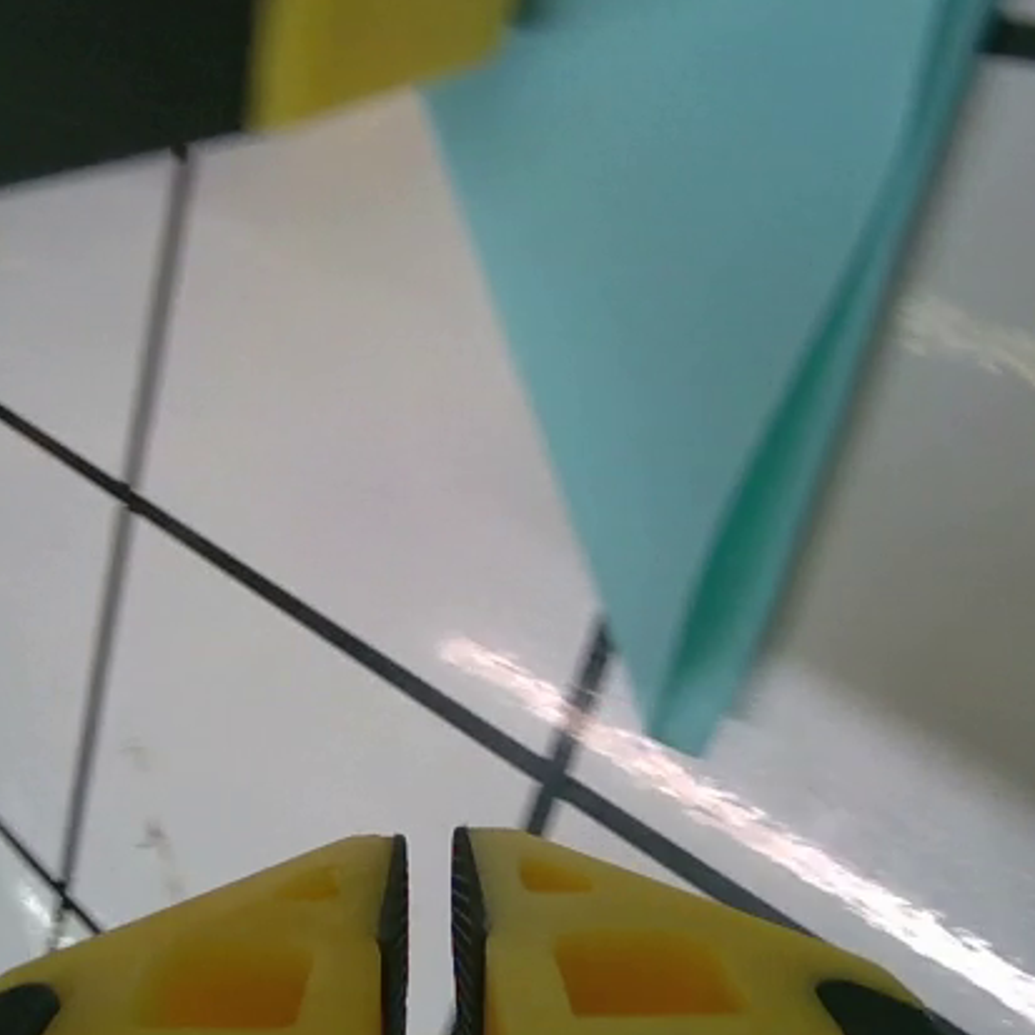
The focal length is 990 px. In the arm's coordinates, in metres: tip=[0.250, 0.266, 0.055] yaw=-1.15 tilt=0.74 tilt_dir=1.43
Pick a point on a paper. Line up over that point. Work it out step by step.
Paper: at (740, 234)
Going straight down, the gripper lands at: (649, 748)
Offset right in the image ≈ 0.013 m
Offset up in the image ≈ 0.064 m
Image right, in the arm's axes = (cos(yaw), sin(yaw)) = (cos(-1.15), sin(-1.15)) = (0.408, -0.913)
Image up, in the arm's axes = (-sin(yaw), cos(yaw)) = (0.913, 0.408)
Move = offset right × image right + offset up × image up = 0.013 × (0.408, -0.913) + 0.064 × (0.913, 0.408) = (0.064, 0.014) m
New position = tip + move = (0.250, 0.266) + (0.064, 0.014) = (0.314, 0.280) m
Length of the move = √(0.064² + 0.014²) = 0.066 m
Lined up to begin with (within 0.02 m)? 0.066 ≥ 0.02, so no
